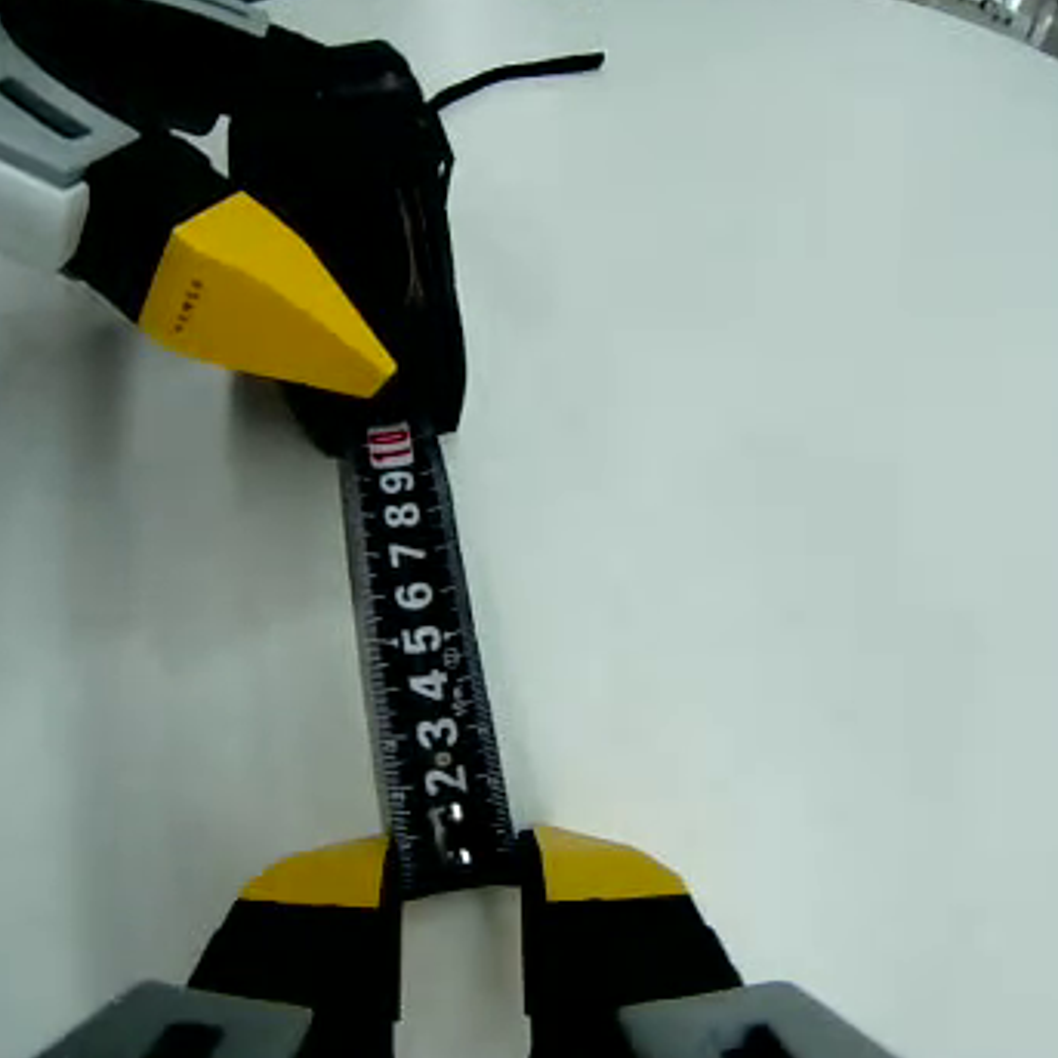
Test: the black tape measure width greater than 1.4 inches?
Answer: no
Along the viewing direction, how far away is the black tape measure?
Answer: 4 inches
